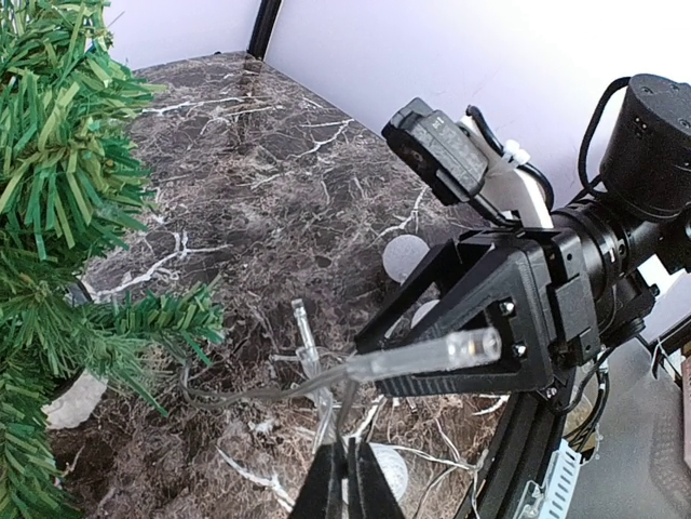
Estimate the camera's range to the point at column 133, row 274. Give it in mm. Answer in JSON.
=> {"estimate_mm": 287}
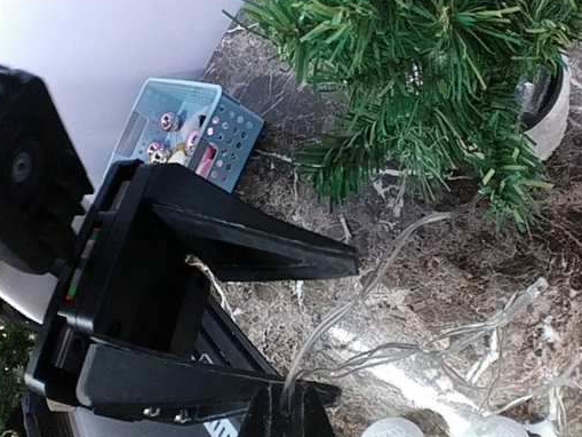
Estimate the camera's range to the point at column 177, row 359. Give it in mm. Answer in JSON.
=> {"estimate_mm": 114}
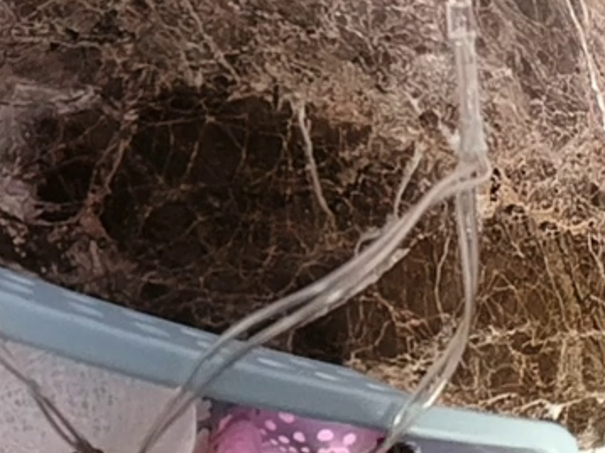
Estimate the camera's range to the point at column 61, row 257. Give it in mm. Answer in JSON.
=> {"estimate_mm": 144}
